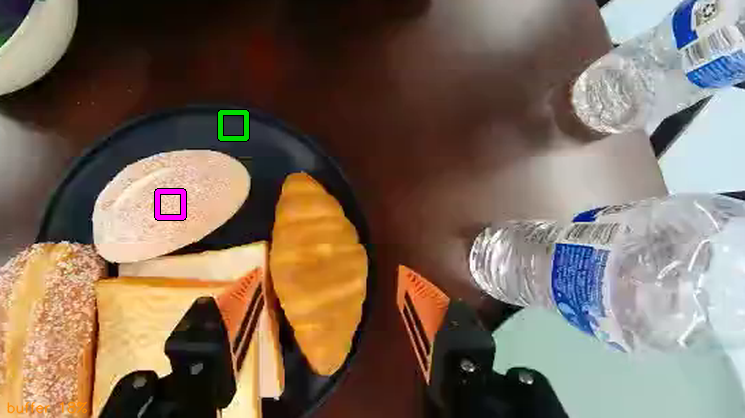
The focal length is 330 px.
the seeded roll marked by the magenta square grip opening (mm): 62
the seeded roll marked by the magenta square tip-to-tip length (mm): 105
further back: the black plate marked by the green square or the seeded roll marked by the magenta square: black plate
